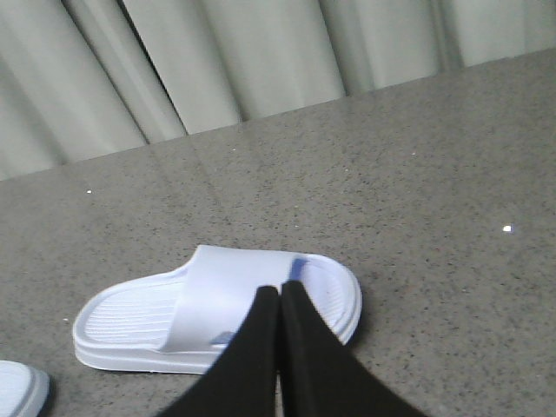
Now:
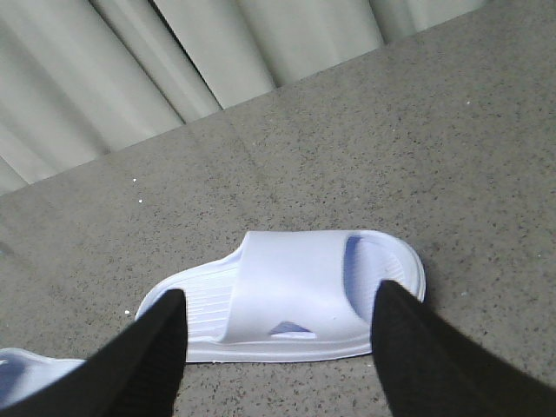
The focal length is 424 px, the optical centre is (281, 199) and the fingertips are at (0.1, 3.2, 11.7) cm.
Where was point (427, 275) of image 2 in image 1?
[364, 300]
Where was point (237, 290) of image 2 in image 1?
[181, 301]
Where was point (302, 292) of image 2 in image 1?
[245, 304]
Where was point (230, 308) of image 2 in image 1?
[173, 320]
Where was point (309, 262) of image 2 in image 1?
[255, 277]
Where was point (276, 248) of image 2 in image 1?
[225, 262]
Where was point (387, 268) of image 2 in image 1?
[329, 289]
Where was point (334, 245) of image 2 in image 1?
[280, 263]
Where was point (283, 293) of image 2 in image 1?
[227, 304]
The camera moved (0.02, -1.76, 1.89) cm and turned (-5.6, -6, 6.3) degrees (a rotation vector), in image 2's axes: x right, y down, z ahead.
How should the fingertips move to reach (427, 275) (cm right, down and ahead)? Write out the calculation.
Same point in image 1: (364, 300)
Lens distortion: small
Corrected for the turn = (364, 300) rotated by (5.6, 6, -6.3) degrees = (418, 247)
Parallax in y = 247 - 275 = -28 px
Pixels from centre = 247 - 199 = 48 px
Depth = (focal length * move down - pixels from centre * move ahead) / parallax = (424 * (-1.76) - 48 * 1.89) / (-28) = (-746.24 - 90.72) / (-28) = -836.96 / (-28) = 29.9 cm
Right of the camera = (x - centre x) * depth / focal length = (427 - 281) * 29.9 / 424 = 10.3 cm
Down from the camera = (y - centre y) * depth / focal length = (275 - 199) * 29.9 / 424 = 5.4 cm
Offset = (right, down, depth) - fingertips = (10.3, 5.4, 29.9) - (0.1, 3.2, 11.7) = (10.2, 2.2, 18.2) cm
Is that point where the fingertips would close? no
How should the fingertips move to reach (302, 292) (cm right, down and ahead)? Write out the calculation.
Same point in image 1: (245, 304)
Lens distortion: small
Corrected for the turn = (245, 304) rotated by (5.6, 6, -6.3) degrees = (299, 262)
Parallax in y = 262 - 292 = -30 px
Pixels from centre = 262 - 199 = 63 px
Depth = (focal length * move down - pixels from centre * move ahead) / parallax = (424 * (-1.76) - 63 * 1.89) / (-30) = (-746.24 - 119.07) / (-30) = -865.31 / (-30) = 28.8 cm
Right of the camera = (x - centre x) * depth / focal length = (302 - 281) * 28.8 / 424 = 1.4 cm
Down from the camera = (y - centre y) * depth / focal length = (292 - 199) * 28.8 / 424 = 6.3 cm
Offset = (right, down, depth) - fingertips = (1.4, 6.3, 28.8) - (0.1, 3.2, 11.7) = (1.3, 3.1, 17.1) cm
Is that point where the fingertips would close? no
